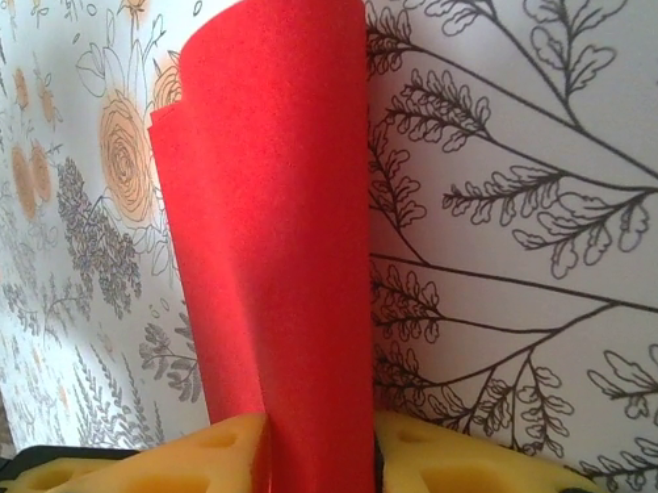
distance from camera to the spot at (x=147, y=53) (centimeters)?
It's roughly 13 cm from the lens.
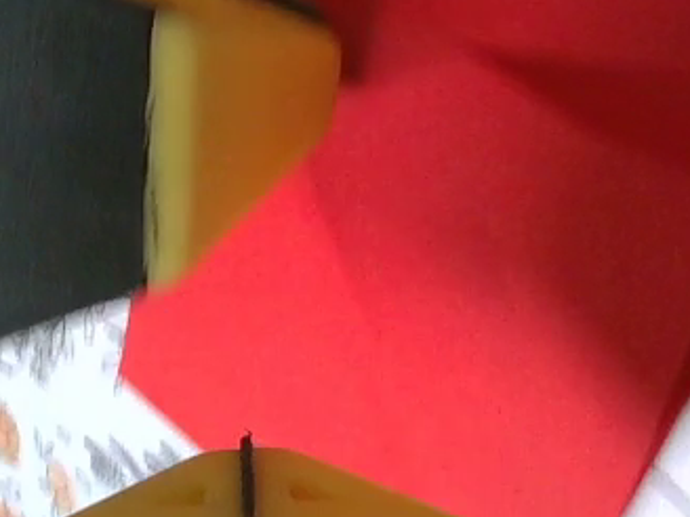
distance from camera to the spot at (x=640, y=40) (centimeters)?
It's roughly 10 cm from the lens.
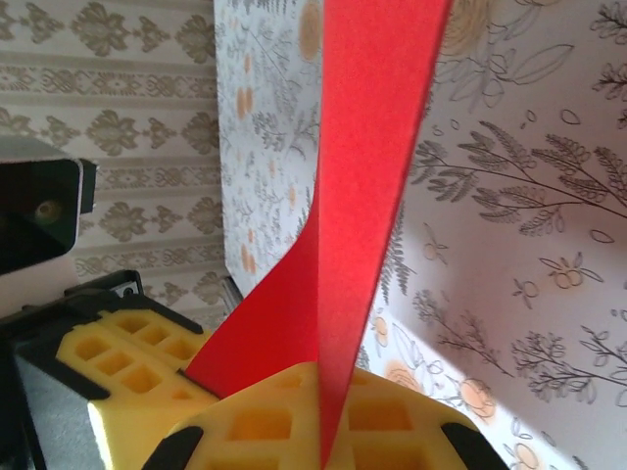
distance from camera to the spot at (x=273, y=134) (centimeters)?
It's roughly 37 cm from the lens.
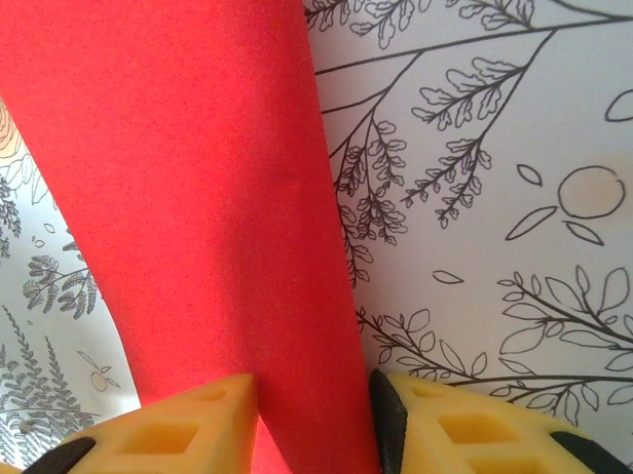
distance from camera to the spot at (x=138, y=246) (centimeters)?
It's roughly 11 cm from the lens.
